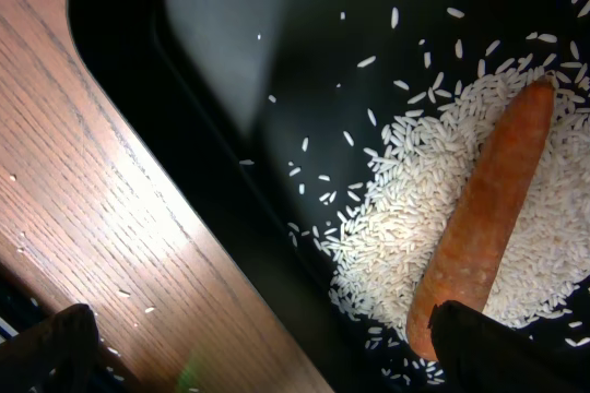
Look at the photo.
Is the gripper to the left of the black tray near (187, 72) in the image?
No.
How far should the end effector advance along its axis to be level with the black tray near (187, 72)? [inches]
3 inches.
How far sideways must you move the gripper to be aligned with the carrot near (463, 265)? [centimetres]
8 centimetres to the right.
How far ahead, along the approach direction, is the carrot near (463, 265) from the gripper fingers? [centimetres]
5 centimetres.
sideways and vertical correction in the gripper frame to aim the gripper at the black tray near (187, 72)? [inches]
1 inch to the left, then 2 inches up.
